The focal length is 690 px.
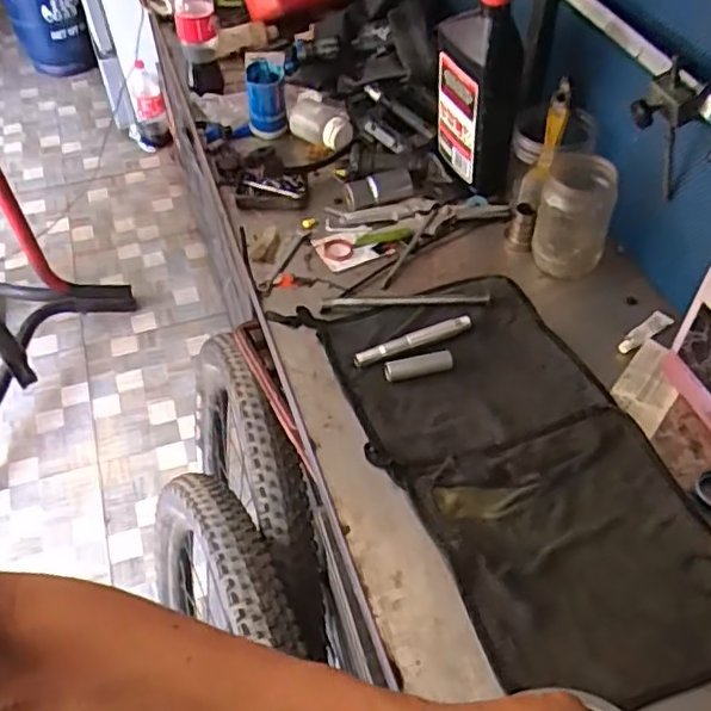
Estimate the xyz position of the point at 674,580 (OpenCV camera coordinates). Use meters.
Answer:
(0.250, 0.176, 0.541)

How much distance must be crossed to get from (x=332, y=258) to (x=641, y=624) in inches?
18.81

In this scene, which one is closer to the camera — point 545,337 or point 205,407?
point 545,337

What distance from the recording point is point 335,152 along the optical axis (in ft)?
2.921

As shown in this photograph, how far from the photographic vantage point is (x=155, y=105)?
85.27 inches

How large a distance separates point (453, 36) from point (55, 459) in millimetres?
1329

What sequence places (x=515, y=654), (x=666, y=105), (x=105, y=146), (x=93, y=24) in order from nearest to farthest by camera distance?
(x=515, y=654) < (x=666, y=105) < (x=93, y=24) < (x=105, y=146)

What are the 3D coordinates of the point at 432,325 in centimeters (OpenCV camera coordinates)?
(7.9, -3.1, 70.6)

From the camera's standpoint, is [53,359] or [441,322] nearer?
[441,322]

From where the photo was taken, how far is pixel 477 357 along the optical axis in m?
0.687

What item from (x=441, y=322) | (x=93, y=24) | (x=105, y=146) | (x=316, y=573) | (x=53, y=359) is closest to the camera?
(x=441, y=322)

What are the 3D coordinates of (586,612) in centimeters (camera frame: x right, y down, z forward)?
(17.6, 19.6, 52.5)

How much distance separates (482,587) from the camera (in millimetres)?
538

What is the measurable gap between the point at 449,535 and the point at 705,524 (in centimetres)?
20.9

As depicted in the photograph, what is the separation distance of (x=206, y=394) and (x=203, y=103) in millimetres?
508

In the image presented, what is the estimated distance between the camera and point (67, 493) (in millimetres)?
1545

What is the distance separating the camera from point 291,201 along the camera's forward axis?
0.841 metres

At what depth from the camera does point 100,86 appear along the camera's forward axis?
2448 millimetres

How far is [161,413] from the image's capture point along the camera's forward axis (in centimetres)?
167.1

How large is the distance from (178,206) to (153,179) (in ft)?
0.661

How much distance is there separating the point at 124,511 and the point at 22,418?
0.360 meters

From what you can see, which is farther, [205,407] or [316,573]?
[205,407]

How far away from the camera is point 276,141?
0.922 metres
